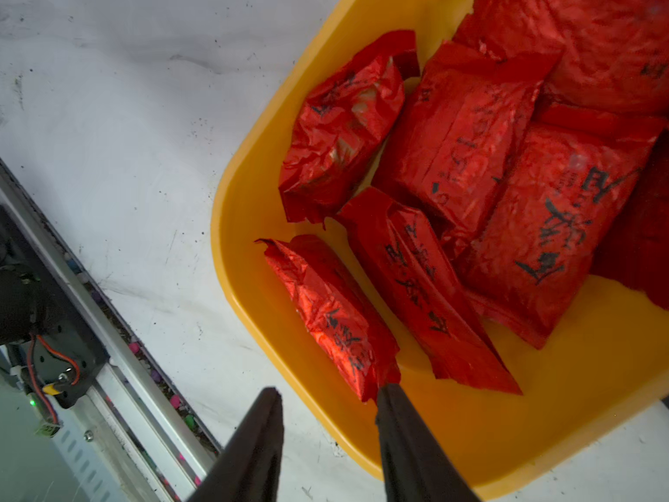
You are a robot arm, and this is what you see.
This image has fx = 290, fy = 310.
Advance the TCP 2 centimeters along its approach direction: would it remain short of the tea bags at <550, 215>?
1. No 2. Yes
2.
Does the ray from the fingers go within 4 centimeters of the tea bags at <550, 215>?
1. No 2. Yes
1.
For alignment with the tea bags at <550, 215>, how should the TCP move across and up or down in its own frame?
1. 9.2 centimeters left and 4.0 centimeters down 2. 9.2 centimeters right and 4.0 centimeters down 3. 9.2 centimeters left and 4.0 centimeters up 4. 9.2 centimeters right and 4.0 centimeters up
4.
